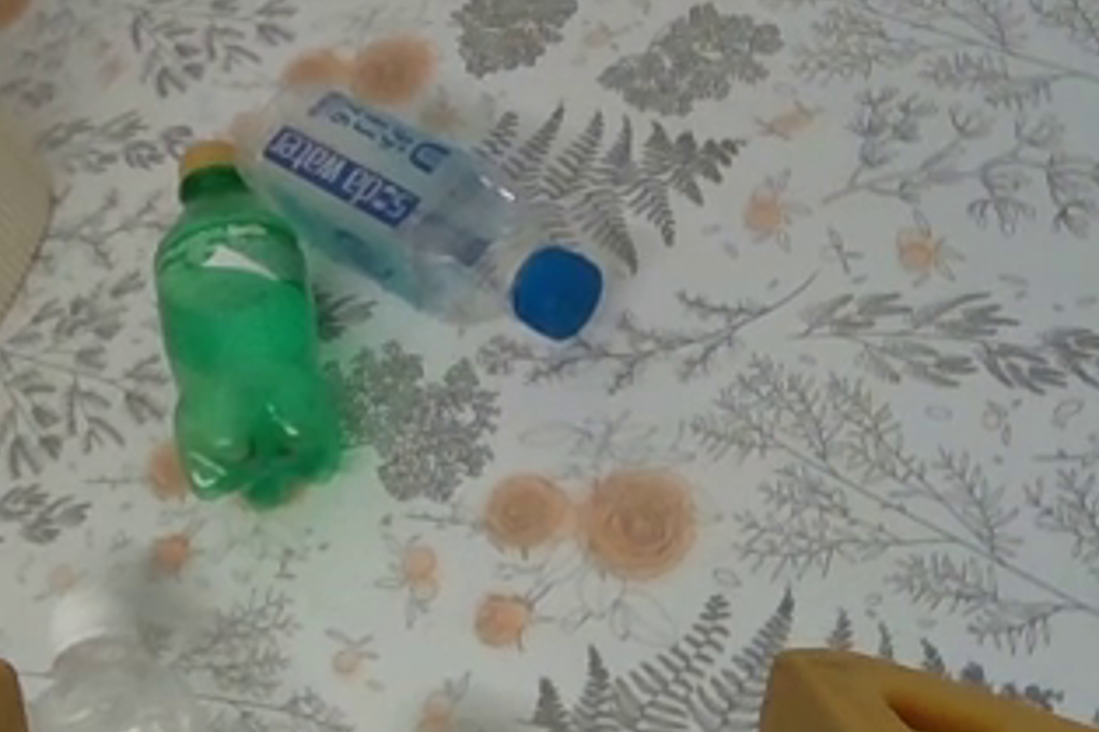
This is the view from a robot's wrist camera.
Query: If the image were rotated 90 degrees counterclockwise, would the blue cap at (x=558, y=285) be below or above the blue-capped bottle at (x=393, y=197)?
Result: above
Query: If this image were a map with north pointing up, which of the blue-capped bottle at (x=393, y=197) or the green bottle at (x=253, y=425) would lie further north?
Result: the blue-capped bottle
Query: Sweeping a ruler's edge bottom-to-top across the picture, which object does it meet first, the blue cap at (x=558, y=285) or the green bottle at (x=253, y=425)?
Result: the green bottle
Query: If you walked around to the far side and faced the camera, would the green bottle at (x=253, y=425) be on your left or right relative to the blue cap at (x=558, y=285)?
Result: right
